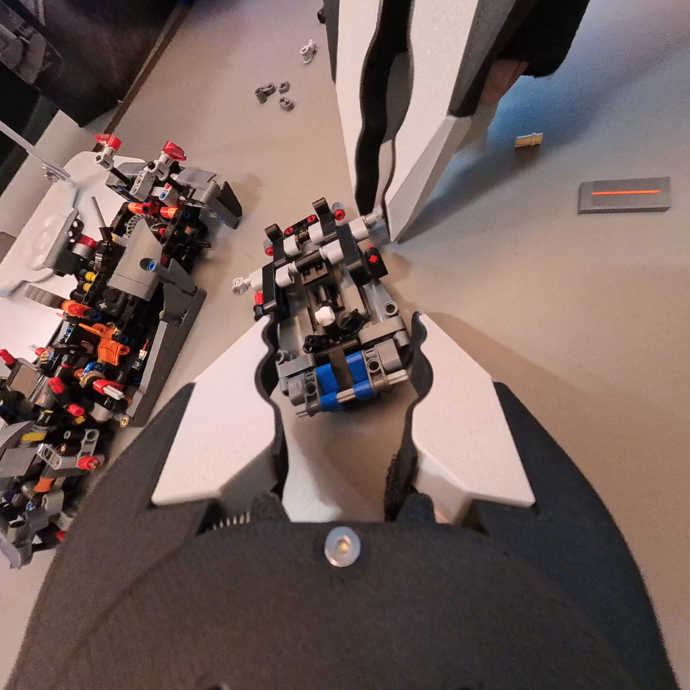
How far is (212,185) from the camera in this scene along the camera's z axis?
0.194 m

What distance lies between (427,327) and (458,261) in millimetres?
60

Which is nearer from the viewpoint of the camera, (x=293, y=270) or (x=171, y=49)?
(x=293, y=270)

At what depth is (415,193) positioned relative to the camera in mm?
135

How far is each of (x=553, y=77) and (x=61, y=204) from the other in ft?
1.483

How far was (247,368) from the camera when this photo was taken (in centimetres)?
9.6

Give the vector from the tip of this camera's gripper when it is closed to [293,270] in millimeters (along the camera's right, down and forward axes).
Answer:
(-29, -27, 13)

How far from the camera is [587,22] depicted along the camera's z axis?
16.8 cm

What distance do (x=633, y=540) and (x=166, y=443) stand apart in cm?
15.7

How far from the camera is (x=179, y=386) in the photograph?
195 mm

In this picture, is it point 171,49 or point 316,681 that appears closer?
point 316,681

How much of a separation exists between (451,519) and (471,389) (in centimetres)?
3.6

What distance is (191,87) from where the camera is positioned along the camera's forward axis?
303mm

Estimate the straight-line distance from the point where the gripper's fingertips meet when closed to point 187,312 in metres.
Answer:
0.120

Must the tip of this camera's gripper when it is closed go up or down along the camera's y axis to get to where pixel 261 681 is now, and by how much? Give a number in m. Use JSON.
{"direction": "down", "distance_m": 0.058}

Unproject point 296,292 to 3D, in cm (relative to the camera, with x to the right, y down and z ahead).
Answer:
(-2.9, -3.1, 17.0)

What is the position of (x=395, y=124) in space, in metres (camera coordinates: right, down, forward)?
(0.026, -0.114, 0.150)

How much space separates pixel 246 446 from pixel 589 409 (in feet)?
0.436

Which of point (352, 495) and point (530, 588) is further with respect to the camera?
point (352, 495)

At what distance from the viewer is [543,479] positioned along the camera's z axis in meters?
0.063

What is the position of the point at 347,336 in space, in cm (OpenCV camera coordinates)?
(0.1, -0.4, 14.8)

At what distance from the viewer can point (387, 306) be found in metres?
0.144

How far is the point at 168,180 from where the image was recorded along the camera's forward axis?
0.632 feet

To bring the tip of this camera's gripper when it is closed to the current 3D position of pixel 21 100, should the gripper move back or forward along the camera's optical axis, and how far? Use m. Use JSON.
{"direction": "forward", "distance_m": 0.733}

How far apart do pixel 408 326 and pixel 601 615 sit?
120 mm

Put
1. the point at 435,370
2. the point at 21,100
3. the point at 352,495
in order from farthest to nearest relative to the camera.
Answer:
1. the point at 21,100
2. the point at 352,495
3. the point at 435,370

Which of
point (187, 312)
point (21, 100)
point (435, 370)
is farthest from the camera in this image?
point (21, 100)
